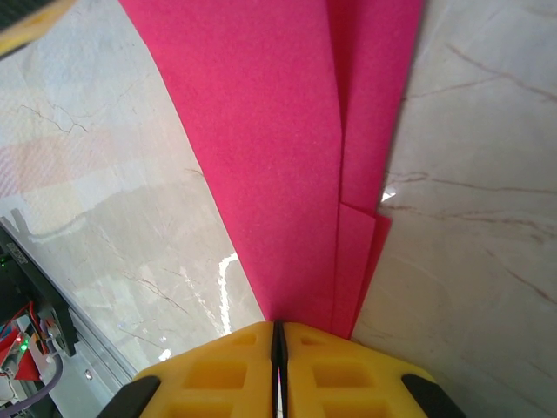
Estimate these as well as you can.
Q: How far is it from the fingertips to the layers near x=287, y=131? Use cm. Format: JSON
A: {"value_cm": 5.7}
